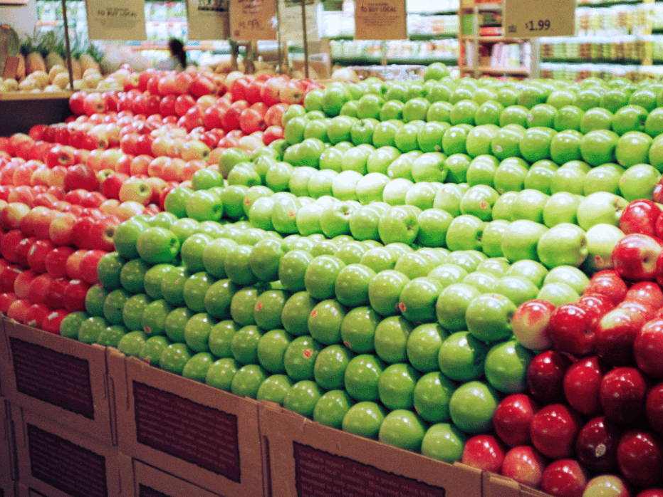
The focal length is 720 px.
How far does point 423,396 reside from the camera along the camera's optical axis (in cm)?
179

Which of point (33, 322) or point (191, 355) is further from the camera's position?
point (33, 322)

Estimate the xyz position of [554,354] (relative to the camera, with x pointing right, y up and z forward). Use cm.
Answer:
(51, -24, 161)

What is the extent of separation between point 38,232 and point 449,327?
6.21ft

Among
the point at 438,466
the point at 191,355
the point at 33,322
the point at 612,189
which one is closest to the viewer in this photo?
the point at 438,466

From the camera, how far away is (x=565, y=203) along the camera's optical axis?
1.96 metres

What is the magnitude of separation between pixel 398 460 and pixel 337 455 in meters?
0.22

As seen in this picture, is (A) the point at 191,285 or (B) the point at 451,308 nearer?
(B) the point at 451,308

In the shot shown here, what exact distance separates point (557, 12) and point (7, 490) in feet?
9.36

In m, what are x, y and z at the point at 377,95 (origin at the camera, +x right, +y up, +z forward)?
(0.18, 0.61, 2.87)

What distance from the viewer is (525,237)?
1.97 m

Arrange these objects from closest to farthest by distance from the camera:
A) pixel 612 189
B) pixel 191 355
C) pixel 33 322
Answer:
pixel 612 189
pixel 191 355
pixel 33 322

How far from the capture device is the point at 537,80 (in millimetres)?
2598

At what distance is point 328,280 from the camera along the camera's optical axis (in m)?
2.04

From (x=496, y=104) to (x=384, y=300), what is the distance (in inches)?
36.6

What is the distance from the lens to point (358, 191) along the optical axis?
2479 mm

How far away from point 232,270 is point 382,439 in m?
0.74

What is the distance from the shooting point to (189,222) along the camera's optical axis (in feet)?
8.46

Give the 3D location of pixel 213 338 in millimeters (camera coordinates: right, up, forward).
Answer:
(-361, -278, 2284)

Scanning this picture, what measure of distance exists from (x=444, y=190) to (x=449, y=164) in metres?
0.17

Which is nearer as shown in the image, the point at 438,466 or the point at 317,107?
the point at 438,466

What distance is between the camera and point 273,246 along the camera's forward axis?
2.20m

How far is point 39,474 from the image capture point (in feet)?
9.45
